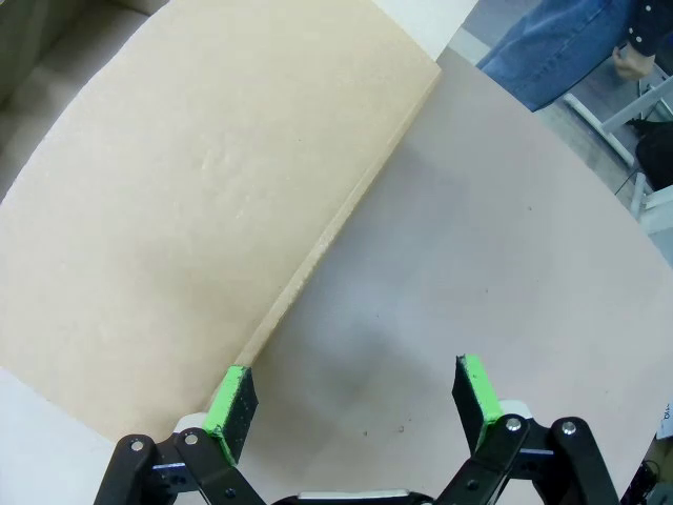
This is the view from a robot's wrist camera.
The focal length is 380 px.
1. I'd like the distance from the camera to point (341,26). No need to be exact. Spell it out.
six inches
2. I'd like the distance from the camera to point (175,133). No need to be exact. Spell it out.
five inches
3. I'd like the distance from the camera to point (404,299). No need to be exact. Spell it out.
eleven inches
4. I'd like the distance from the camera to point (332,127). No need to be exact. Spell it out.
six inches
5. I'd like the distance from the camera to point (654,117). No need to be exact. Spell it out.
fifty-seven inches
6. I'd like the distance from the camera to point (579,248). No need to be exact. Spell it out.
twelve inches
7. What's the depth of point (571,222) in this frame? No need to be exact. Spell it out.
twelve inches
